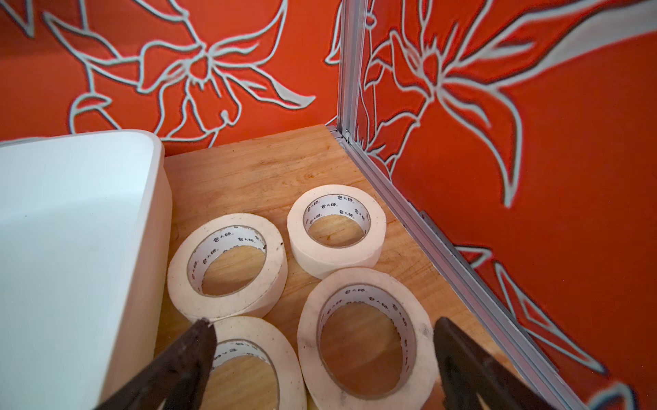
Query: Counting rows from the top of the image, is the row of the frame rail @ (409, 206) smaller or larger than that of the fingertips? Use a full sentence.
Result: The row number is smaller for the frame rail @ (409, 206).
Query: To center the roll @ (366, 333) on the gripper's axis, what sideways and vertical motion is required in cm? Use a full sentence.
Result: Before approaching the roll @ (366, 333), the arm must first move 4.2 cm right and 12.0 cm down.
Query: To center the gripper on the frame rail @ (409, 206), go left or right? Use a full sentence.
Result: From the hand's current position, the frame rail @ (409, 206) is to the right.
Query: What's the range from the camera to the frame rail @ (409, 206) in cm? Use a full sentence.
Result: Seen from the camera, the frame rail @ (409, 206) lies at a depth of 39.0 cm.
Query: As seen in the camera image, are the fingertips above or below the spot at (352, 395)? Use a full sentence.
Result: In the camera image, the fingertips are above the spot at (352, 395).
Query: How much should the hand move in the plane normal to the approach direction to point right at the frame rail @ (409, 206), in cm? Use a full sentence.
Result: Aligning the claw with the frame rail @ (409, 206) in the gripper's frame takes 14.5 cm right and 9.4 cm down.
